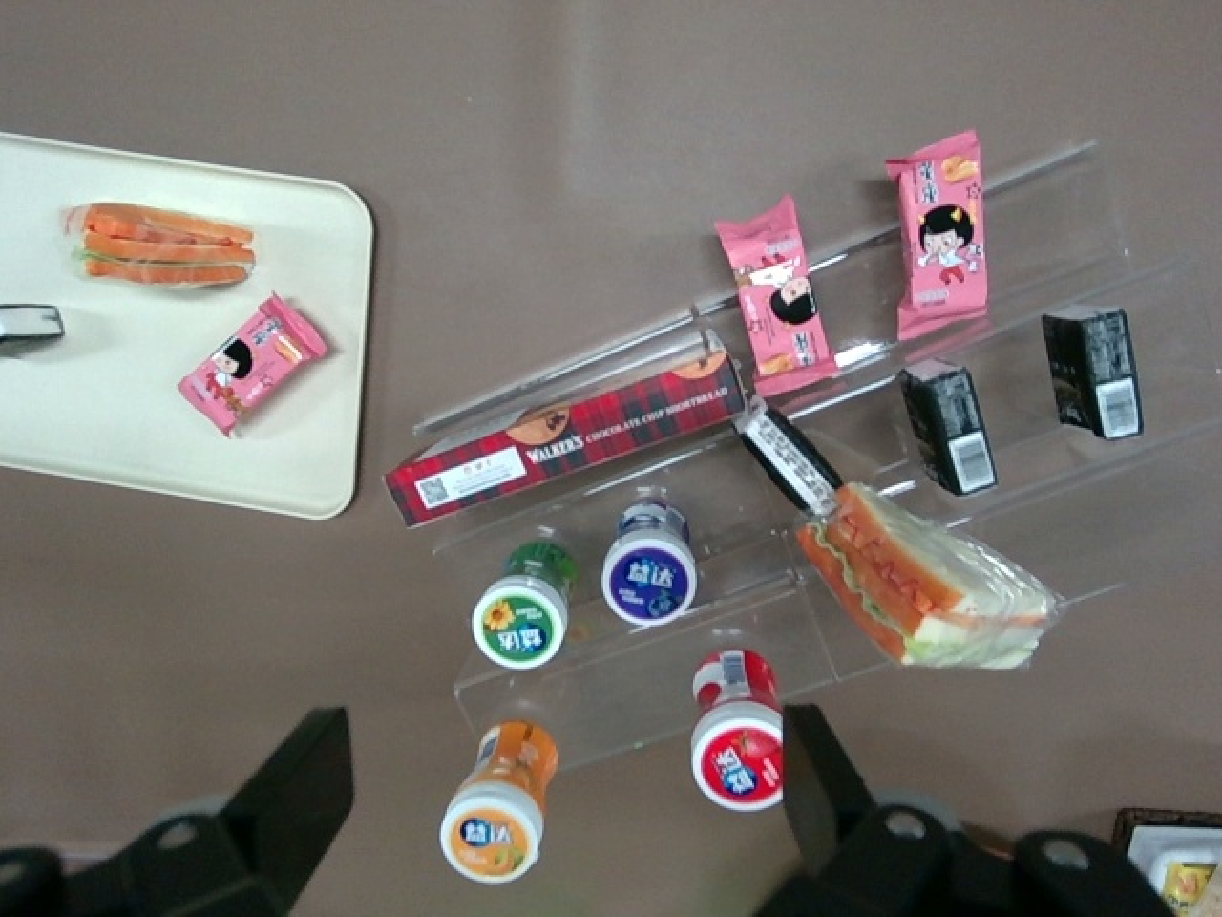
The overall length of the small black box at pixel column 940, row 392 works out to 8.2 cm.
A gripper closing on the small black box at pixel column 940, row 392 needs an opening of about 4.0 cm.
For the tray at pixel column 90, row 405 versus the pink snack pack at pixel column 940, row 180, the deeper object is the tray.
